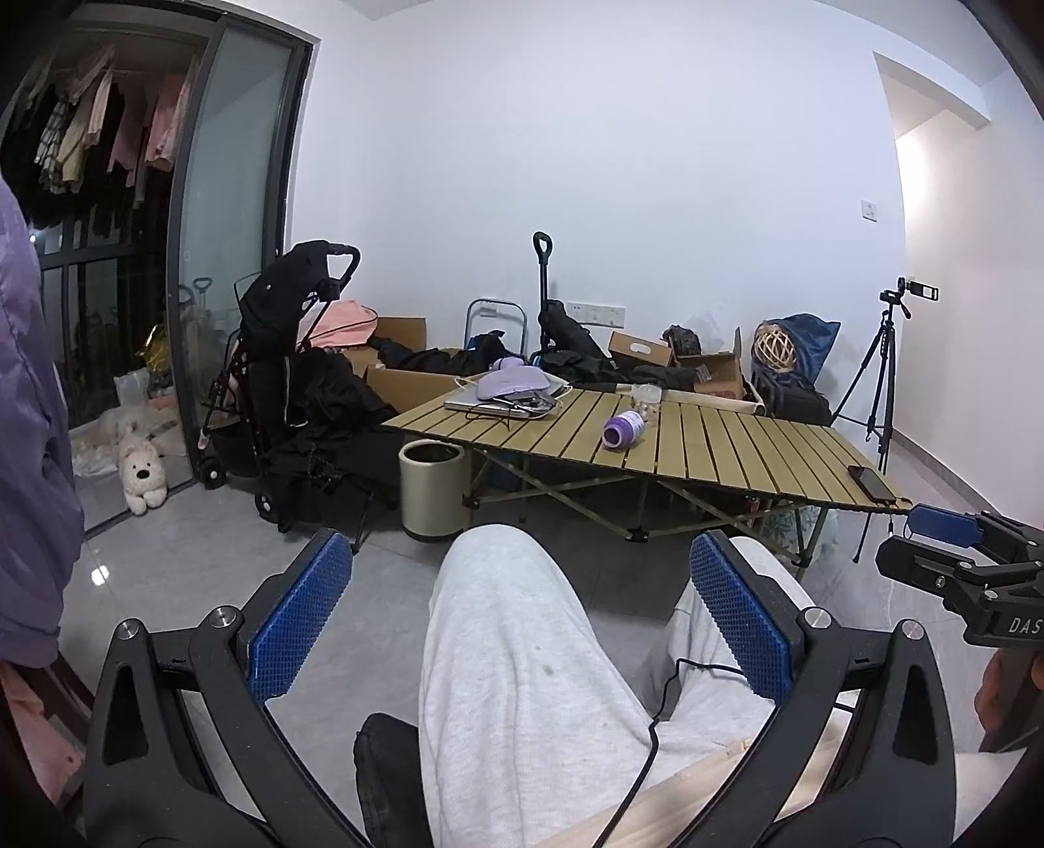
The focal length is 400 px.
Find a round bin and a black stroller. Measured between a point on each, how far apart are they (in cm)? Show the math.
Round bin: pixel (434, 480), depth ≈ 115.9 cm
Black stroller: pixel (288, 366), depth ≈ 109.8 cm
Difference in the image plane ≈ 58.3 cm
Depth difference = 115.9 - 109.8 = 6.1 cm
Distance = sqrt(difference in the image plane^2 + depth difference^2) = sqrt(58.3^2 + 6.1^2) = 58.6 cm
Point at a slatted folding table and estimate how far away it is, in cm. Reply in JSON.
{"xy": [738, 451], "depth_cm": 77.0}
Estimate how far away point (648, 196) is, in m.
1.43
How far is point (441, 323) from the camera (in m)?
1.90
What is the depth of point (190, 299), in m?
1.29
